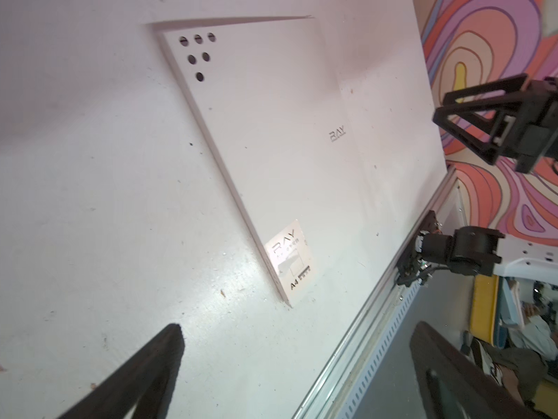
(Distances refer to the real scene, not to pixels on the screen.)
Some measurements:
how far away is the spot at (348, 113) from the spot at (71, 254)

386 mm

Distance from camera: which is greater, the spot at (450, 73) or the spot at (71, 254)?

the spot at (450, 73)

What's the depth to the spot at (348, 113)?

386 mm

What's the range from the camera to the spot at (25, 117)?

180 mm

hey which is further back, the spot at (466, 166) or the spot at (86, 343)

the spot at (466, 166)

How much distance separates the camera from the spot at (160, 157)?

230 mm

